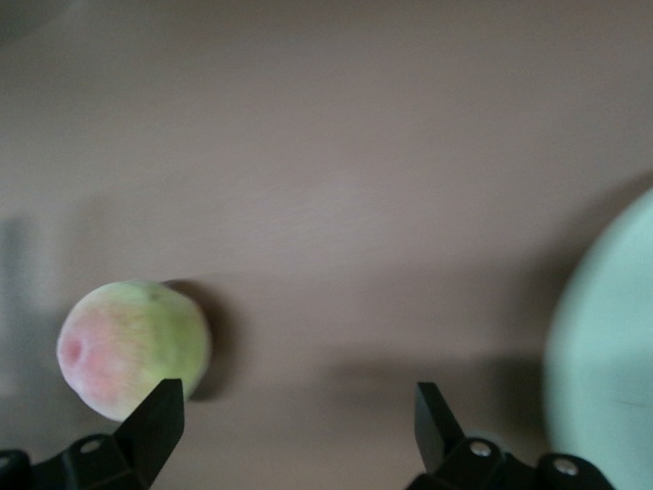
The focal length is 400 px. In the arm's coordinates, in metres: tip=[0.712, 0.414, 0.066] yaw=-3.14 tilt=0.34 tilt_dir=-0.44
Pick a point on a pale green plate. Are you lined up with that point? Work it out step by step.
Pale green plate: at (599, 352)
Spot straight below the gripper: (346, 351)
Error right in the image ≈ 0.124 m
Error up in the image ≈ 0.010 m
Image right, in the arm's axes = (cos(yaw), sin(yaw)) = (cos(-3.14), sin(-3.14)) = (-1.000, -0.002)
Image up, in the arm's axes = (-sin(yaw), cos(yaw)) = (0.002, -1.000)
Move = error right * image right + error up * image up = 0.124 * (-1.000, -0.002) + 0.010 * (0.002, -1.000) = (-0.124, -0.010) m
Goal = tip + move = (0.712, 0.414) + (-0.124, -0.010) = (0.588, 0.404) m
Length of the move = sqrt((-0.124)^2 + (-0.010)^2) = 0.124 m
Lined up (within 0.02 m)? 0.124 >= 0.02, so no
